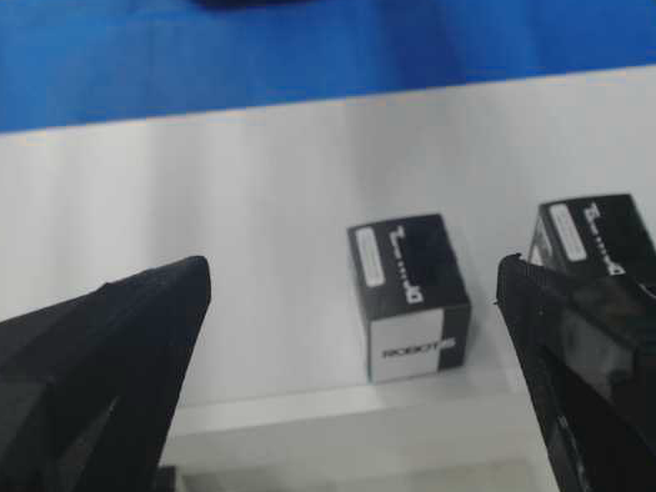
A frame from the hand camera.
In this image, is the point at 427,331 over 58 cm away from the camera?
nope
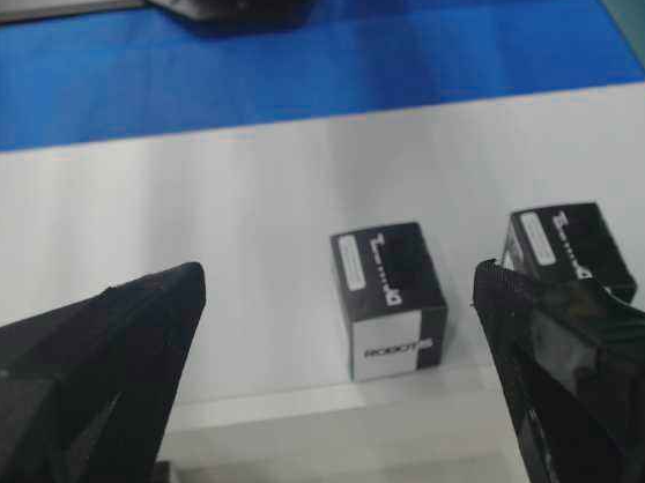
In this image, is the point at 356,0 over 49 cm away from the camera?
yep
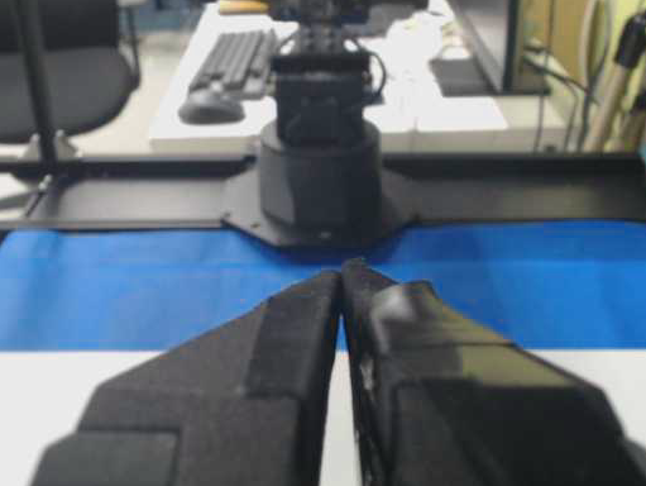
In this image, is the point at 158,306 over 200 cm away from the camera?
nope
